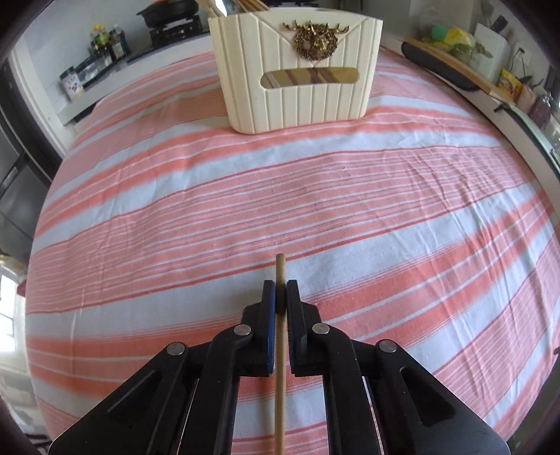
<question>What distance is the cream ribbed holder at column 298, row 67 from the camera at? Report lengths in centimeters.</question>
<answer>14.4 centimeters</answer>
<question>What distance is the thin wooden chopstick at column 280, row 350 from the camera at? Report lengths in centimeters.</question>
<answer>11.0 centimeters</answer>
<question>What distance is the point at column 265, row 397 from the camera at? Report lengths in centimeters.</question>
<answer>9.7 centimeters</answer>
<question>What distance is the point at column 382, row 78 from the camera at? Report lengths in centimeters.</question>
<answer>27.1 centimeters</answer>
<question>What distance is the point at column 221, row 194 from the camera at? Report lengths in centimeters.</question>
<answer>16.4 centimeters</answer>
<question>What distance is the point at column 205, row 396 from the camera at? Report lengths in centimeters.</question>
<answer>4.4 centimeters</answer>
